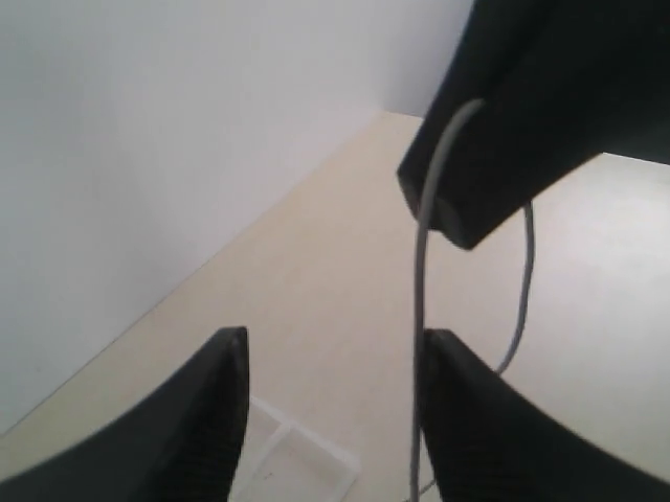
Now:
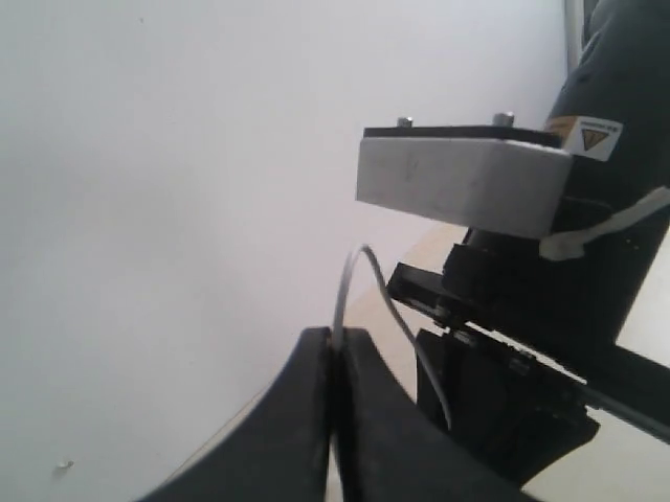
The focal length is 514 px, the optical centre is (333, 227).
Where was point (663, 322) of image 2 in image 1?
[548, 239]
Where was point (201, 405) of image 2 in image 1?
[88, 318]
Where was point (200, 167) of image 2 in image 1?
[78, 50]
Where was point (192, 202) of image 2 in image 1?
[68, 92]
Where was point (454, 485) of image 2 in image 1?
on the gripper
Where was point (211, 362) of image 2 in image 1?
[99, 274]
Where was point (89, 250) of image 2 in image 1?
out of view
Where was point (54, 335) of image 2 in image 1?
out of view
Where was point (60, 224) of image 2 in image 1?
out of view
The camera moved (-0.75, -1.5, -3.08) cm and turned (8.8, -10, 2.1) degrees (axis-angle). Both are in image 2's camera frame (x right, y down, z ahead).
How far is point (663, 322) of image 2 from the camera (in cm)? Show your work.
Same point in image 1: (548, 239)
Lens distortion: small
Corrected for the turn = (548, 239) rotated by (-8.8, 10, -2.1) degrees = (669, 314)
Shift in y = 314 − 322 = -8 px, too small to triangulate
Depth ≈ 70.6 cm
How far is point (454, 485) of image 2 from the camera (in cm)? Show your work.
Same point in image 1: it moves with the camera, so can't triangulate
Depth ≈ 6.1 cm
